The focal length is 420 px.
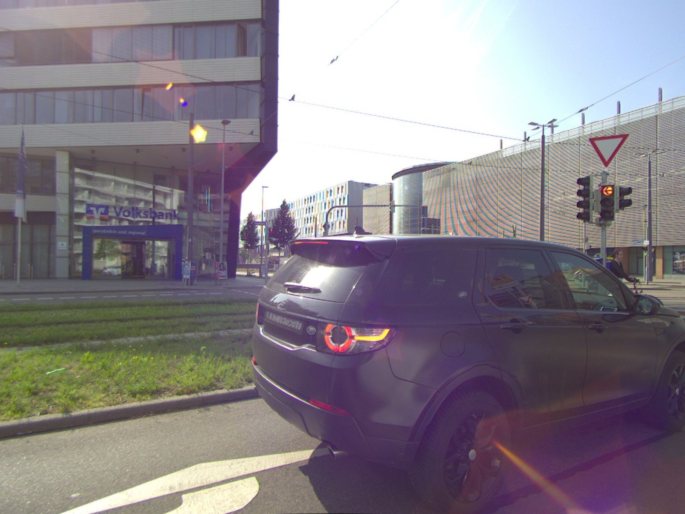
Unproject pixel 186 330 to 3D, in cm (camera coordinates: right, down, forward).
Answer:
(-296, 133, 792)

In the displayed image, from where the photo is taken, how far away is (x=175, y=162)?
3158 centimetres

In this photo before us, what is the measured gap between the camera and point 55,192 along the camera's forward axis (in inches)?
1080

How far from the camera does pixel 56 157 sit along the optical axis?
27271 mm

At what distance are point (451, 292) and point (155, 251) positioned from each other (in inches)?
1478

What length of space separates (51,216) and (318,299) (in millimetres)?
34045

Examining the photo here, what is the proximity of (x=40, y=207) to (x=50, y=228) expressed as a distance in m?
1.85

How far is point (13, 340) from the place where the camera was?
21.6 ft

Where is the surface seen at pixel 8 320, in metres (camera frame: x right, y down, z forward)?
(-6.81, 1.25, 8.40)

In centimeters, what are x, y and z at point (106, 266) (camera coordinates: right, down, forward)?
(-1732, 67, 3053)

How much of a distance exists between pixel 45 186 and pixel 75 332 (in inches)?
1096

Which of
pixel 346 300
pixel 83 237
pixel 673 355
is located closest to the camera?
pixel 346 300

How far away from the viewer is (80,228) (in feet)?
90.7

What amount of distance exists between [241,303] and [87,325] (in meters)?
4.60

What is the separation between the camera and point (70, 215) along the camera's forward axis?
2927 centimetres

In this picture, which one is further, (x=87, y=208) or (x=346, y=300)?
(x=87, y=208)

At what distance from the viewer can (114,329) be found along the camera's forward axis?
7.45m

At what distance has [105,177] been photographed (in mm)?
30793

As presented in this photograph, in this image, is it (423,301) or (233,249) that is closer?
(423,301)

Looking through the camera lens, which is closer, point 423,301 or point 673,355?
point 423,301

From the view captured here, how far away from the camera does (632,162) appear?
201ft

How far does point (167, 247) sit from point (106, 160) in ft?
25.0

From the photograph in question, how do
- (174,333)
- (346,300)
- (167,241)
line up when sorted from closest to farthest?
(346,300) → (174,333) → (167,241)
